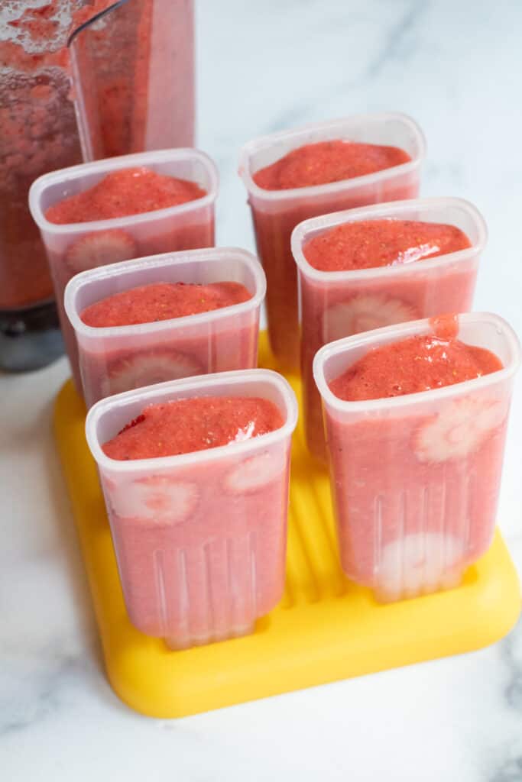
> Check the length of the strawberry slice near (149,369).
At full length, the strawberry slice near (149,369) measures close to 0.034 m.
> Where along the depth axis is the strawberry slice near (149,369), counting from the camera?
The depth at the strawberry slice near (149,369) is 0.648 m.
